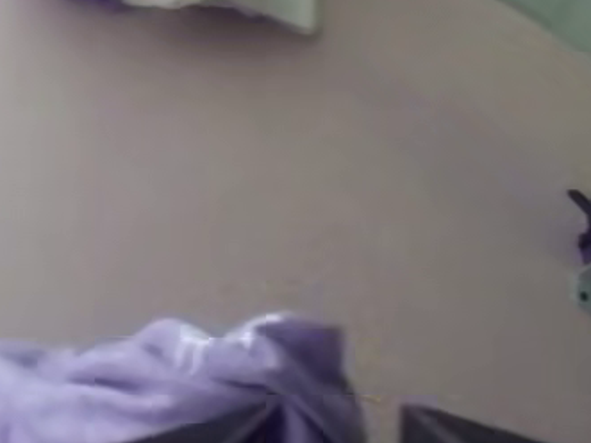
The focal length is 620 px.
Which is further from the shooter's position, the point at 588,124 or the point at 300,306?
the point at 588,124

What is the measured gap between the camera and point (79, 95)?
16.34 inches

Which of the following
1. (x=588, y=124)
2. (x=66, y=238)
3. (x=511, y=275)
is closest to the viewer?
(x=66, y=238)

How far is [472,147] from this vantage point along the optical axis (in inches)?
18.95

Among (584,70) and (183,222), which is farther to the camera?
(584,70)

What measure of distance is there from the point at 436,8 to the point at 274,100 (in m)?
0.22

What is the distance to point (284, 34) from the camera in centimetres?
49.1

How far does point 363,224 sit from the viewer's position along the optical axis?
16.49 inches

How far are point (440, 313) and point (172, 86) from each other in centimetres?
24.8

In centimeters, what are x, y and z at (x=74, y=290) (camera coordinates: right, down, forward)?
(-13.2, 3.9, 34.8)

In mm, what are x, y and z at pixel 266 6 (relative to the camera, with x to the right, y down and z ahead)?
(-24, -168, 460)

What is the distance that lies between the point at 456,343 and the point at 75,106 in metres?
0.31

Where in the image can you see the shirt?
(131,390)

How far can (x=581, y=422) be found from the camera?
38.4cm

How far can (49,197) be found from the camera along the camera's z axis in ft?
1.22

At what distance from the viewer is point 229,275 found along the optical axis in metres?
0.38

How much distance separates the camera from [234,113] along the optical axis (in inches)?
17.26

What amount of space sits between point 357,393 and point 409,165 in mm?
181
